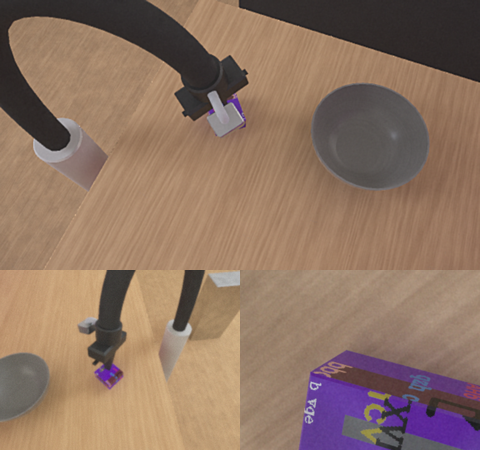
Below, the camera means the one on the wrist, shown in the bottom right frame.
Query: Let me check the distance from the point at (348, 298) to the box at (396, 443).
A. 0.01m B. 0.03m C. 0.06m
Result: C
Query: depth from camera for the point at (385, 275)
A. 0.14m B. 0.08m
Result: A
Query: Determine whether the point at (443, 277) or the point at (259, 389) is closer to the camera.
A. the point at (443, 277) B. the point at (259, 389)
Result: A
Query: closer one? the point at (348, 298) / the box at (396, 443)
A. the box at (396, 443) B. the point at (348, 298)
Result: A
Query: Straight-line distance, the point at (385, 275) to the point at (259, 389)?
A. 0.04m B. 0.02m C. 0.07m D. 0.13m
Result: C
